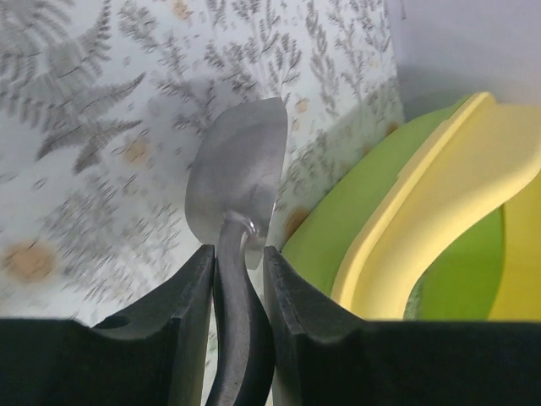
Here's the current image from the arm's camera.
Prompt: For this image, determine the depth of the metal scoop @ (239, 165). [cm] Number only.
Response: 16.0

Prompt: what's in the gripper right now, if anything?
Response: a metal scoop-like utensil

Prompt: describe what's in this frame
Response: A dark two-fingered gripper holds a metal utensil with a broad scoop-like head over a white surface printed with ferns, next to green and yellow curved plastic-looking items.

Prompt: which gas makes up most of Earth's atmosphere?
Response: nitrogen

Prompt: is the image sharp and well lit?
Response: It's lit well enough to make things out, but a bit soft and blurry overall.

